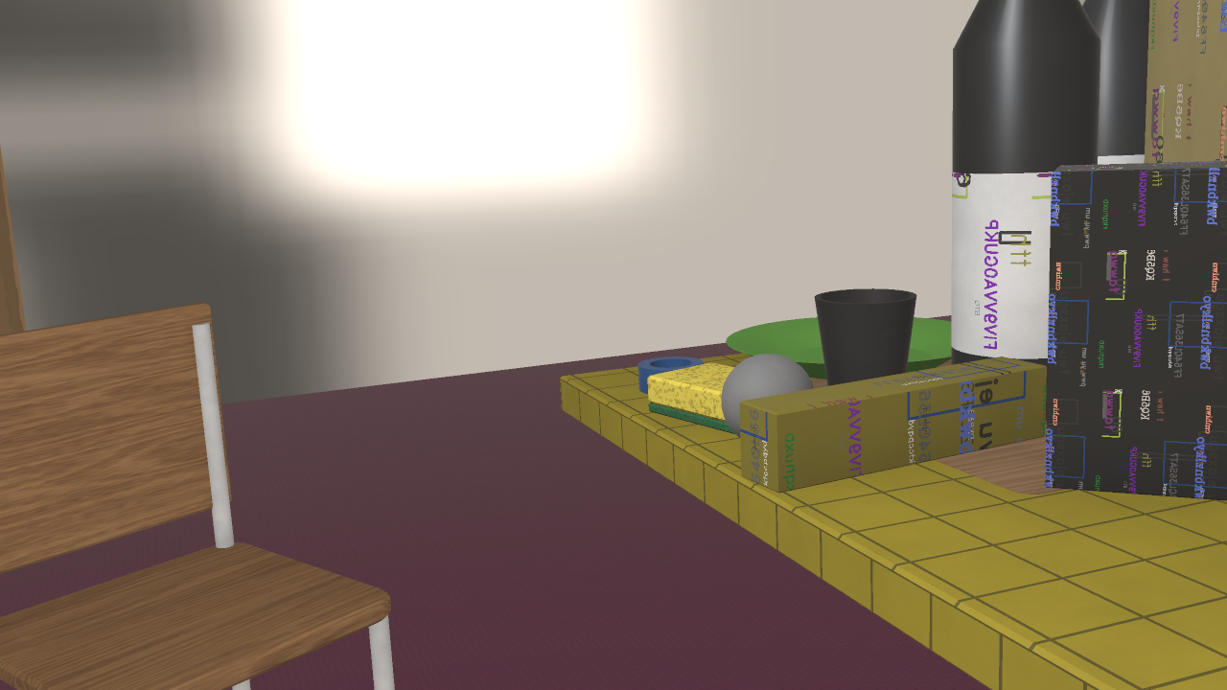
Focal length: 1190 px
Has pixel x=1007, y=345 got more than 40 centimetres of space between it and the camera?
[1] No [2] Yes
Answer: 2
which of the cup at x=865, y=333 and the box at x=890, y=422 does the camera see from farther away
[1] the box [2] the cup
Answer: 2
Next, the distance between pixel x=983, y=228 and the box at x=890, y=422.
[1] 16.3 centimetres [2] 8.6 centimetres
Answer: 1
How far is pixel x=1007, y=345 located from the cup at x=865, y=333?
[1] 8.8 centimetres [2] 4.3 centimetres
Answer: 1
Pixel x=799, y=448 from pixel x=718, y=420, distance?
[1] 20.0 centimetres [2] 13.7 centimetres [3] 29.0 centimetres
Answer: 2
